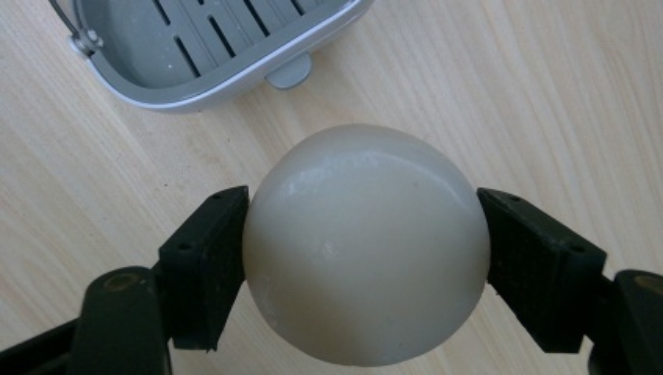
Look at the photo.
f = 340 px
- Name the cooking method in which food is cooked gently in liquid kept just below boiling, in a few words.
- Simmering
- Taking the surface at (452,194) as the closer one, how much farther is the surface at (318,125) in cm?
- 11.3 centimeters.
- Looking at this photo, is the smooth grey plastic slotted tray at (227,46) farther from the camera than the surface at (135,124)? (Y/N)
- N.
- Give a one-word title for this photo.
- Grip
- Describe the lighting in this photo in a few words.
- Soft and fairly even
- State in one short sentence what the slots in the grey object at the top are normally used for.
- Slots like these normally let water drain or air pass through.
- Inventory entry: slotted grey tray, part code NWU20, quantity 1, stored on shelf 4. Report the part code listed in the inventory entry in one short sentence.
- The part code is NWU20.
- How far from the surface at (452,194) is the smooth grey plastic slotted tray at (227,46) in cm?
- 12.1 centimeters.
